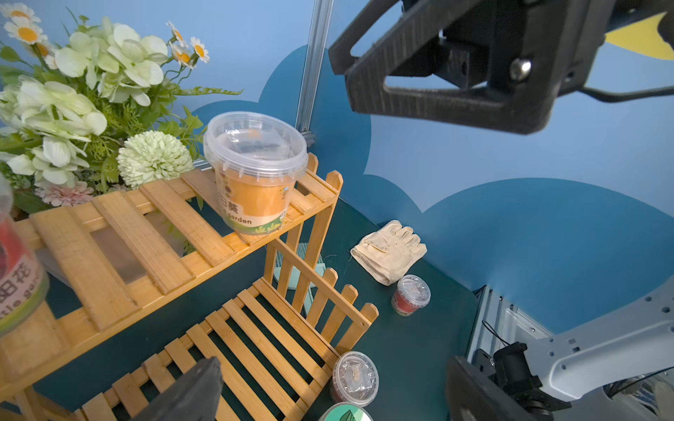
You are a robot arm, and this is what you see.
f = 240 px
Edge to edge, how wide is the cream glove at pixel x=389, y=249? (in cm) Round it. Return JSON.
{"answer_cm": 12}
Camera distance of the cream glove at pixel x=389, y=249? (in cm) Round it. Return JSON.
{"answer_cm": 62}
